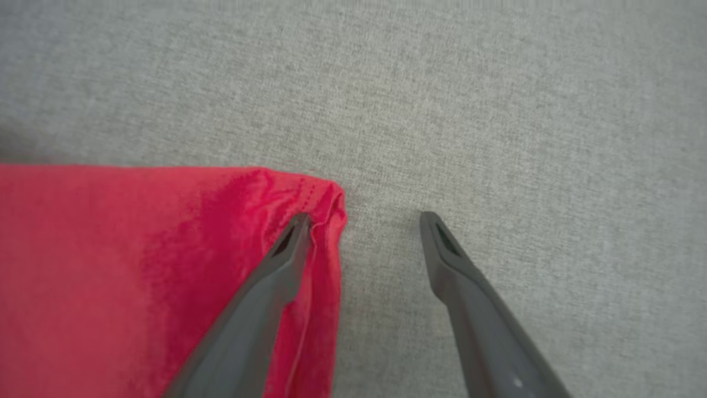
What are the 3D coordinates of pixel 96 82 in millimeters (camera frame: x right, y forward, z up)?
(-98, 100, 44)

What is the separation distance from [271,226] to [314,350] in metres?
0.05

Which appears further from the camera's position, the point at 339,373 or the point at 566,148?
the point at 566,148

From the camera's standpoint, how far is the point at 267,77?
10.8 centimetres

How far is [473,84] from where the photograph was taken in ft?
0.39

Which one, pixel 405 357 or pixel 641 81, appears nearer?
pixel 405 357

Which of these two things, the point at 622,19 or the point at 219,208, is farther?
the point at 622,19

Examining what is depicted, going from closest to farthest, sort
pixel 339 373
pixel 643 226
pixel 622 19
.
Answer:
pixel 339 373 < pixel 643 226 < pixel 622 19

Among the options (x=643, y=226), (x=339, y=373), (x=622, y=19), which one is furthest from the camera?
(x=622, y=19)

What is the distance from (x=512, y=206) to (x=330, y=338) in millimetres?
88

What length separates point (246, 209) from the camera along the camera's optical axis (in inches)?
3.91

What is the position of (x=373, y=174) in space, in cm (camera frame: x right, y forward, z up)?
(0.8, 10.6, 0.9)

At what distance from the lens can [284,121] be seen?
0.346ft

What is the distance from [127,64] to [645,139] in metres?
0.23

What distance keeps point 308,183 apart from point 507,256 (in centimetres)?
8.3

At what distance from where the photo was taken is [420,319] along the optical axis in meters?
0.10

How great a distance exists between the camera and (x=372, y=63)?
11.4 cm

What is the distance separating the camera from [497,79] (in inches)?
4.71

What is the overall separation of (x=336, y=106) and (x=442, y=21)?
6.6 centimetres

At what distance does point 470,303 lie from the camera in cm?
6.9

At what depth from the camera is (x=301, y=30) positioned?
0.11 m

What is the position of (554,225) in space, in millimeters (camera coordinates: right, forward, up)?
(84, 112, -12)

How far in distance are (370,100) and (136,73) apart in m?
0.09
